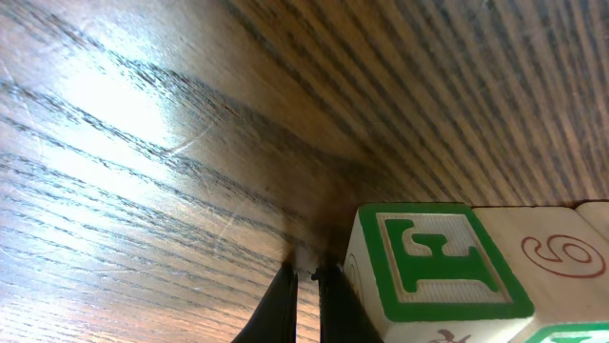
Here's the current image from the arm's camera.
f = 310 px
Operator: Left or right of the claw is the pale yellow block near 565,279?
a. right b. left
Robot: a
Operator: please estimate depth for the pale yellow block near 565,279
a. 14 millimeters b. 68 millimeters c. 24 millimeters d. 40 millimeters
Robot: b
